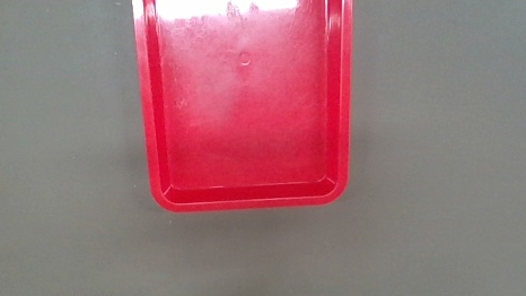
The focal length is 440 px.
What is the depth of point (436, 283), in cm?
66.5
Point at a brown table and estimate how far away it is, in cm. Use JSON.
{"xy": [466, 136], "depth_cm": 60.7}
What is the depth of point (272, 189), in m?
0.605
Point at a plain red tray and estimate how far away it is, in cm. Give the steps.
Position in the image: (247, 74)
Opposite edges: (140, 76), (351, 69)
Apparent size = √((351 - 140)² + (76 - 69)²) = 211 px
True size ≈ 26.4 cm
Distance from the camera = focal length · true size / apparent size = 440 · 26.4 / 211 = 55.1 cm
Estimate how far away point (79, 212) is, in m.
0.610
